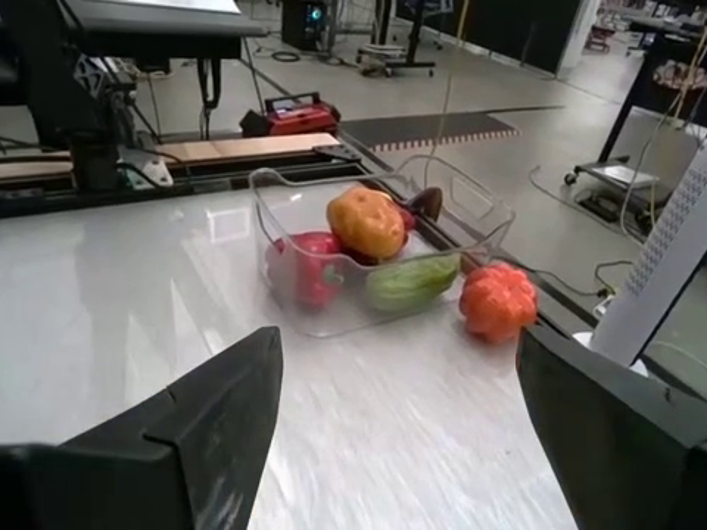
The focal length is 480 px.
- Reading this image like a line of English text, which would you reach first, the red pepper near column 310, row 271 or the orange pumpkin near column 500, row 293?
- The red pepper.
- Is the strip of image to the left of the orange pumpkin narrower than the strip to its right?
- No.
